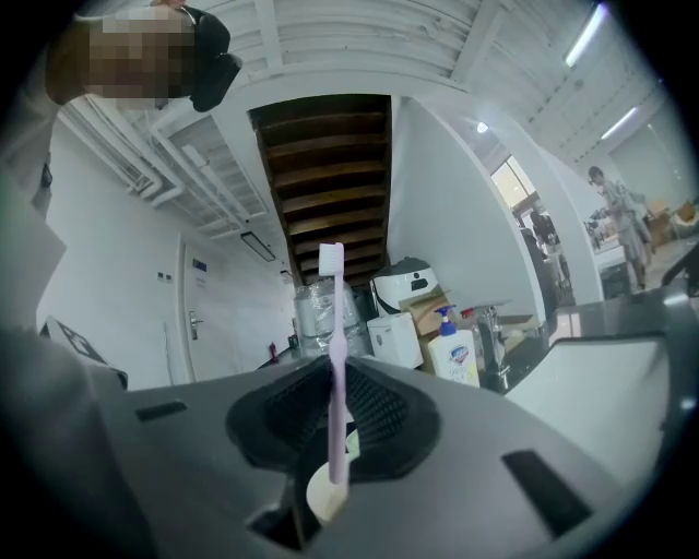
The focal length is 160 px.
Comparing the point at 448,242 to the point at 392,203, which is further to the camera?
the point at 392,203

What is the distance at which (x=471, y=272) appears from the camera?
1.02 meters

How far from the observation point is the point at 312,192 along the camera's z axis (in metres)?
1.69

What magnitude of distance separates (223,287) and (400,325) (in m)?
2.58

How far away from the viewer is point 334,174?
4.907 ft

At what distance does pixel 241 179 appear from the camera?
1686 millimetres

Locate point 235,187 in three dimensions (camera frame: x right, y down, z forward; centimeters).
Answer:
(-139.8, -118.8, 175.8)

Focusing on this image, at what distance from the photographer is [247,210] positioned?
7.244 ft

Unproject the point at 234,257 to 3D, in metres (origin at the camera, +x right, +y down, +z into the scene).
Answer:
(-2.017, -0.398, 2.726)

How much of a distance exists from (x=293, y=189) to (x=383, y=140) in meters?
1.06

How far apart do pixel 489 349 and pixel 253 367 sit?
127.06 inches

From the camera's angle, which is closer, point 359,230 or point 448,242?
point 448,242

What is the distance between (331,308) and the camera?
129.3 cm

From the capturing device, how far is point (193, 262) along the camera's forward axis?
1.71 meters

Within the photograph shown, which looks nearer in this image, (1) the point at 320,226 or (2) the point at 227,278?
(1) the point at 320,226

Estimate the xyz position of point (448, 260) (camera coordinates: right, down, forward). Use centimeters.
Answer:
(88.8, -15.3, 125.0)

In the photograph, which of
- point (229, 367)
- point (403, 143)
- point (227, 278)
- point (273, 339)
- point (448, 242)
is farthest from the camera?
point (273, 339)

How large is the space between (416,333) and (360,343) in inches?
18.65

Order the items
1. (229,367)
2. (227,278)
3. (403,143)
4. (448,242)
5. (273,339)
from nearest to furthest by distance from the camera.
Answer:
(448,242), (403,143), (229,367), (227,278), (273,339)

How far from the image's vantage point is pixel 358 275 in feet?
8.54

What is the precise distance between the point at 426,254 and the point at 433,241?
7.10 inches

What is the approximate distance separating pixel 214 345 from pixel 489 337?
2583 mm

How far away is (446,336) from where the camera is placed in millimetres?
266
